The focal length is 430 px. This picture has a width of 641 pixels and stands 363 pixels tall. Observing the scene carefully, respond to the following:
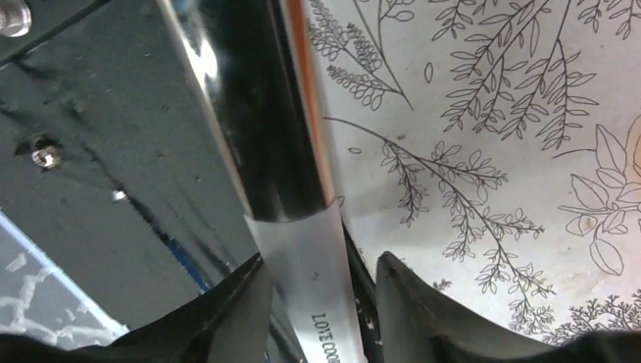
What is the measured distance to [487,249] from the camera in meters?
0.154

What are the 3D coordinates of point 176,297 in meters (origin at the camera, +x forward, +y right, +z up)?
(0.189, -0.065, -0.053)

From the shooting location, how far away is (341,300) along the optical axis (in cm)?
13.5

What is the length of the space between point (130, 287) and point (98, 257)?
0.020 meters

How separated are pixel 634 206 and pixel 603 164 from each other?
0.021 m

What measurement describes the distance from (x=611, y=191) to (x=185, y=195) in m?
0.147

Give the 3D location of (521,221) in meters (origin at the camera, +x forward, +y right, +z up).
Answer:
(0.146, 0.070, -0.014)

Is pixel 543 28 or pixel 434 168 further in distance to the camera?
pixel 434 168

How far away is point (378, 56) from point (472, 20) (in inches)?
1.05

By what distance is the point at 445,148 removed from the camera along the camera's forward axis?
136 millimetres

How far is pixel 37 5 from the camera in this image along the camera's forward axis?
4.74 inches

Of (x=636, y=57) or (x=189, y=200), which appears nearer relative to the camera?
(x=636, y=57)

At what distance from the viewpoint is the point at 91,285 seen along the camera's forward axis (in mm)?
193

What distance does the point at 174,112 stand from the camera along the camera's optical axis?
0.142 meters

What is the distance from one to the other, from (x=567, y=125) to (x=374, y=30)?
64 mm

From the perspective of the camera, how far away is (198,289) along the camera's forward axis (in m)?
0.184

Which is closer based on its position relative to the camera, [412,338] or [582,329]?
[412,338]

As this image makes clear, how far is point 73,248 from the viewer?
0.182 meters

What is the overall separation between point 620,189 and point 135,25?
6.30 inches

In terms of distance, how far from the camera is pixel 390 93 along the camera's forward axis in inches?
5.08

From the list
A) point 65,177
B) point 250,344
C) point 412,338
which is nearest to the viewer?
point 412,338

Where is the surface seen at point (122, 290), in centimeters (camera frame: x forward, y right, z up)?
(19.2, -9.1, -5.0)

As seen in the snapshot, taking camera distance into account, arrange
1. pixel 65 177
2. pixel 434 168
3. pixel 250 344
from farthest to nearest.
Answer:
pixel 65 177, pixel 434 168, pixel 250 344
